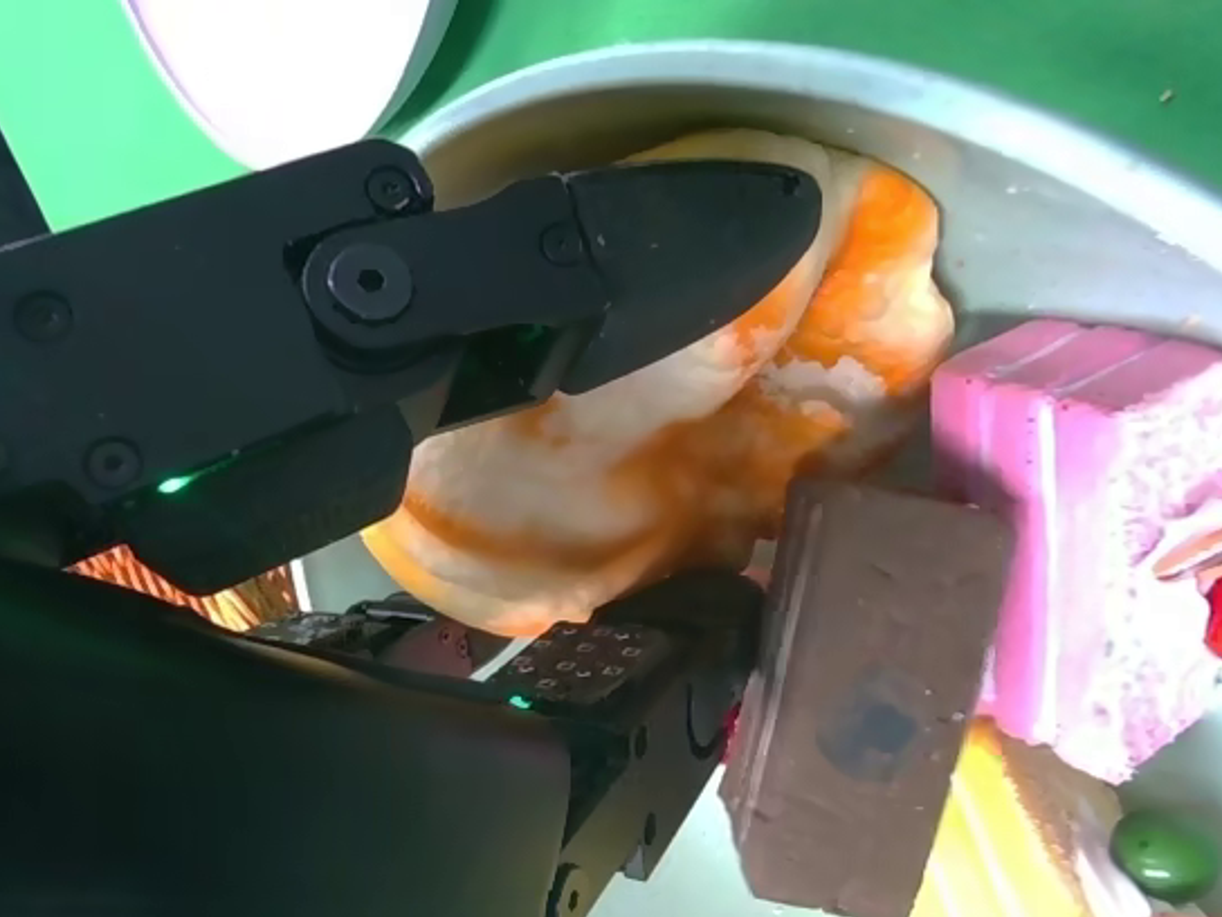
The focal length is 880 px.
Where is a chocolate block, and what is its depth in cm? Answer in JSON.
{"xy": [874, 700], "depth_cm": 13.3}
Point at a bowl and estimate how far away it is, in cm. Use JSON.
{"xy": [1065, 225], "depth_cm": 12.0}
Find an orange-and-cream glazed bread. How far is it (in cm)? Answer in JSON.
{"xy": [639, 450], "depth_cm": 15.9}
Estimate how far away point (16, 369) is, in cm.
8.6
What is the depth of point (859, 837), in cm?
12.4
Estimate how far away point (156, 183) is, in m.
0.37
